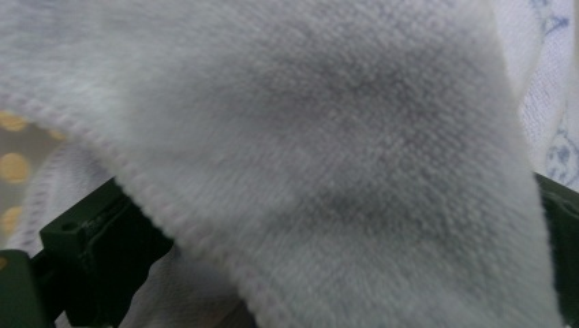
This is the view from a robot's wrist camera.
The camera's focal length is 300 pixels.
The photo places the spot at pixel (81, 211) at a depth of 6.4cm.
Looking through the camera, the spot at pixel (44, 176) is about 8.3cm away.
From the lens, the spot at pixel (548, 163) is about 10.1cm away.
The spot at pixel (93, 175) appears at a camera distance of 8.5cm.
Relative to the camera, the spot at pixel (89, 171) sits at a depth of 8.5cm.
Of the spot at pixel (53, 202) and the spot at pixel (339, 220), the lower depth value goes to the spot at pixel (339, 220).
